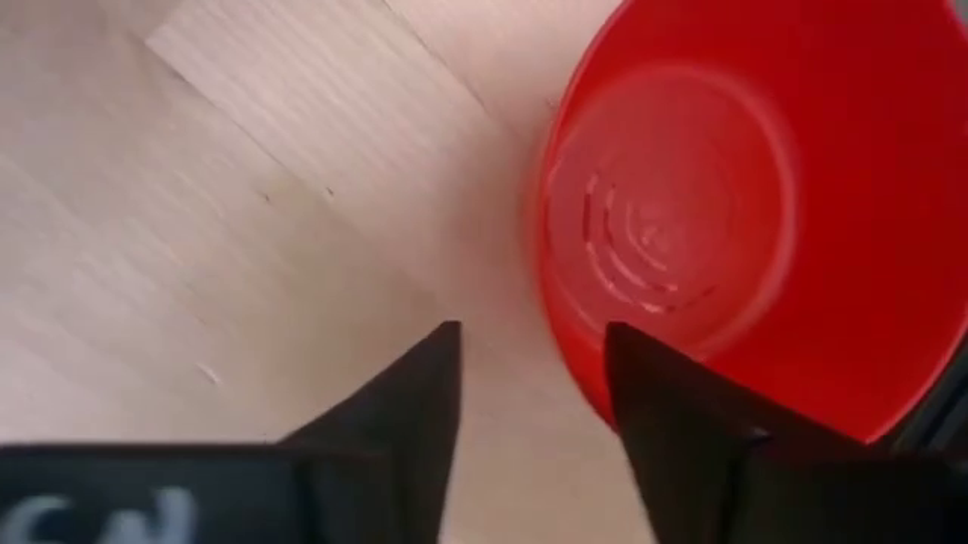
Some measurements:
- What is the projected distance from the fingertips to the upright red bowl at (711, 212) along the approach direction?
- 5.3 centimeters
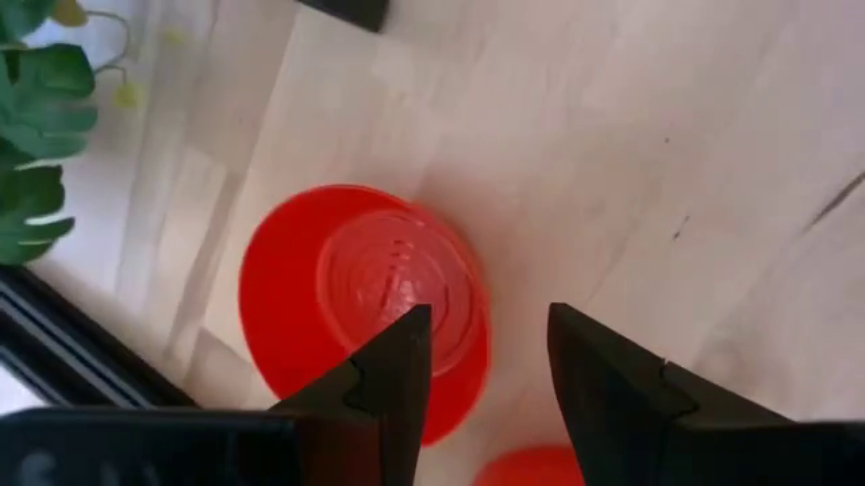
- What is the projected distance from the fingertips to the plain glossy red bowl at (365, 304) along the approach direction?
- 10.2 centimeters
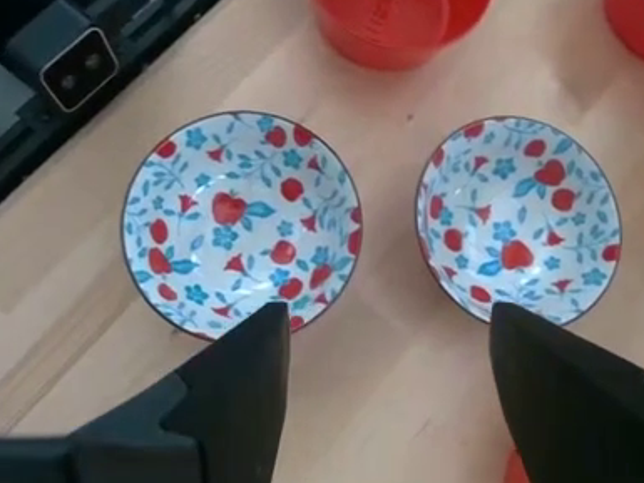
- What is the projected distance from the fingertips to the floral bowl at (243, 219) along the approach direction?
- 20.7 centimeters
